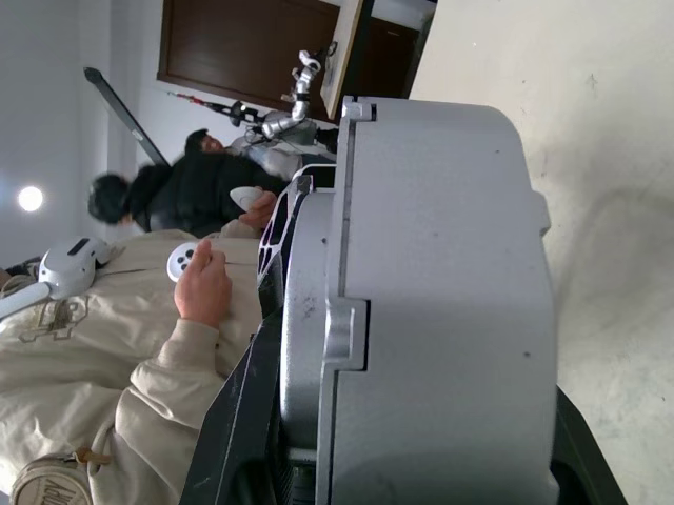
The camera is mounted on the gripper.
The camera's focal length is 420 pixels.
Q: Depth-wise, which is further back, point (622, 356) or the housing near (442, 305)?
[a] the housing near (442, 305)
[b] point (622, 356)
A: [b] point (622, 356)
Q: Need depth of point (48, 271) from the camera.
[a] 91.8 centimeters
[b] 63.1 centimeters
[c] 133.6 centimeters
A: [b] 63.1 centimeters
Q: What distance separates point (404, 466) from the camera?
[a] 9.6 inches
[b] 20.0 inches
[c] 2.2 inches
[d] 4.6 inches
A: [c] 2.2 inches
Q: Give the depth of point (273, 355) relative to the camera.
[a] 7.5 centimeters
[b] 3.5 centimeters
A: [a] 7.5 centimeters
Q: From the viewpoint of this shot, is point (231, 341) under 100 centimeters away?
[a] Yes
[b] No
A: [a] Yes
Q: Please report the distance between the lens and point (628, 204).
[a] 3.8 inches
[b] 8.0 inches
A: [b] 8.0 inches
